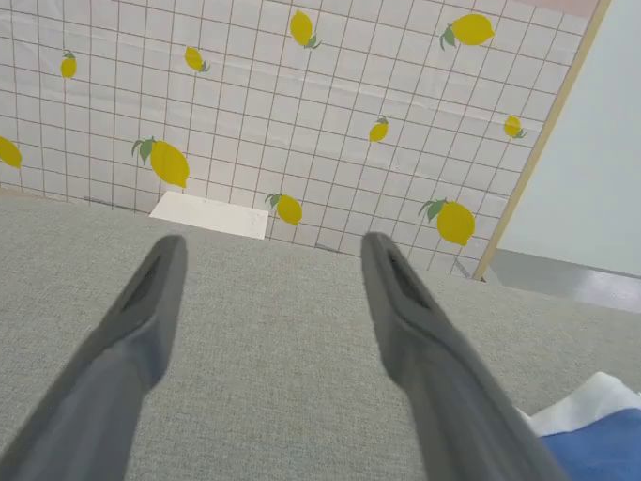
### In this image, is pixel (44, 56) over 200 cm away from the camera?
no

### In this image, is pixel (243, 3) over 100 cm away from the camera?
no

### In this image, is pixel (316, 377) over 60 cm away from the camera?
no

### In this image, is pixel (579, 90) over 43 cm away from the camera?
yes

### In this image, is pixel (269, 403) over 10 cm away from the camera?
yes

